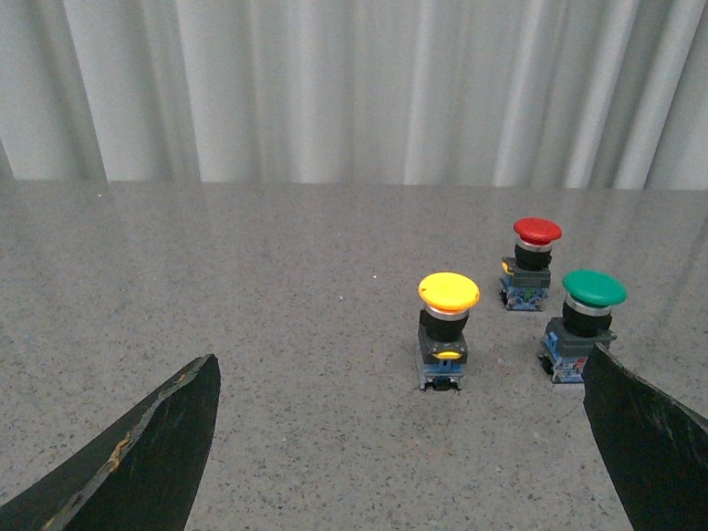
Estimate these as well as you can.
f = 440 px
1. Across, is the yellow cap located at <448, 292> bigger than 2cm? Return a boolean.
true
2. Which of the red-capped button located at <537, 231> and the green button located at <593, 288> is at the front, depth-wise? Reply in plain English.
Looking at the red-capped button located at <537, 231> and the green button located at <593, 288>, what sits nearer the lens is the green button.
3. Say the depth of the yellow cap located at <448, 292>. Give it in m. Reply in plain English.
The camera is separated from the yellow cap located at <448, 292> by 0.277m.
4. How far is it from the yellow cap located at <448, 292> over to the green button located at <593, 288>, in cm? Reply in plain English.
A straight line from the yellow cap located at <448, 292> to the green button located at <593, 288> would be 9.4cm long.
